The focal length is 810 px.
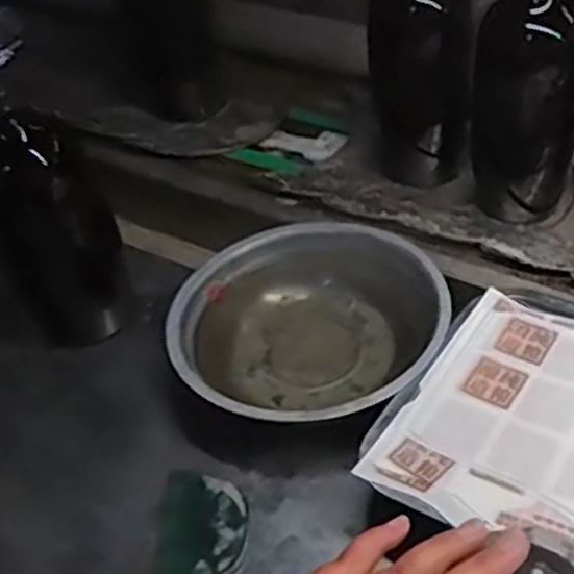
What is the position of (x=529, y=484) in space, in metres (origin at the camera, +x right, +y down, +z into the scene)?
(0.145, 0.118, 0.461)

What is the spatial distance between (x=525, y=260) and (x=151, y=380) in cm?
31.5

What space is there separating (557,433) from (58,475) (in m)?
0.363

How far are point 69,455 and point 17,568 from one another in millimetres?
96

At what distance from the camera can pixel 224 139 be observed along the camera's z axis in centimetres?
83.7

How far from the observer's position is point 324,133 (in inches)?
32.68

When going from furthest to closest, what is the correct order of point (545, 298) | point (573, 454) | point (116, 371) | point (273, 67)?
point (273, 67) > point (116, 371) > point (545, 298) > point (573, 454)

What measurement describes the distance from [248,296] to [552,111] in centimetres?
27.9

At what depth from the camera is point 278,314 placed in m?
0.650

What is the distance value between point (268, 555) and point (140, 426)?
0.556 ft

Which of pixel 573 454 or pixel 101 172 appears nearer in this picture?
pixel 573 454

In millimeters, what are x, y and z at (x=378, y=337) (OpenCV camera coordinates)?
(72, 39, 627)

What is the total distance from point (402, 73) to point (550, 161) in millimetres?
150

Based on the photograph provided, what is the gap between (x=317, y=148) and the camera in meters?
0.822

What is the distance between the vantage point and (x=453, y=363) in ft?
1.774

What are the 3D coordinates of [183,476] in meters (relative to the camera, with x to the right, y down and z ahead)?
(-0.072, 0.133, 0.568)

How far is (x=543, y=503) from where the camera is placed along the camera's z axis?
45.0cm

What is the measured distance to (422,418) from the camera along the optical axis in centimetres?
51.0

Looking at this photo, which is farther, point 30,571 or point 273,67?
point 273,67

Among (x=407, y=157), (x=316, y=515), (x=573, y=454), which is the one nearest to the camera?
(x=573, y=454)

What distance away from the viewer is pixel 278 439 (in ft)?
1.881

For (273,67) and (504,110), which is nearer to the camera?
(504,110)

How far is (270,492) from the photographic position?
549 mm
